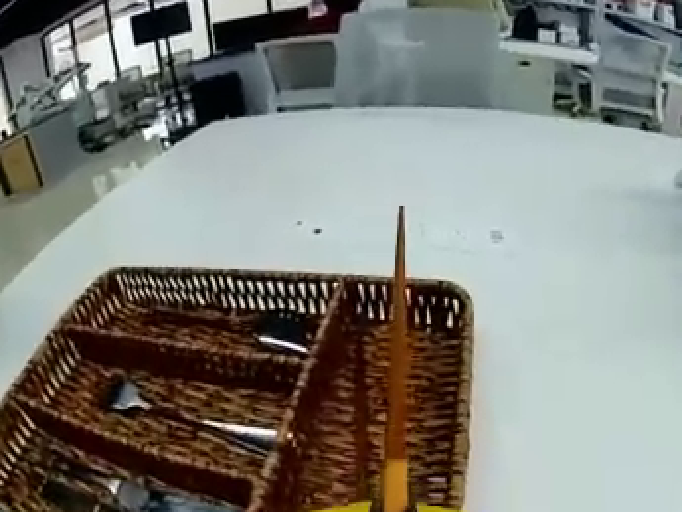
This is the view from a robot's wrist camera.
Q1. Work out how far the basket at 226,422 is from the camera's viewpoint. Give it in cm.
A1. About 26.7 cm.

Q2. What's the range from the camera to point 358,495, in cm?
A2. I'd estimate 21.3 cm.

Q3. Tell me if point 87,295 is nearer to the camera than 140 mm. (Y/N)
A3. N

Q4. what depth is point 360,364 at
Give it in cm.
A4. 29.7 cm from the camera.

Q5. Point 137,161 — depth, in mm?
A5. Estimated at 3800 mm.

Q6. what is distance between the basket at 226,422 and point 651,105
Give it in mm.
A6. 2797 mm or so.

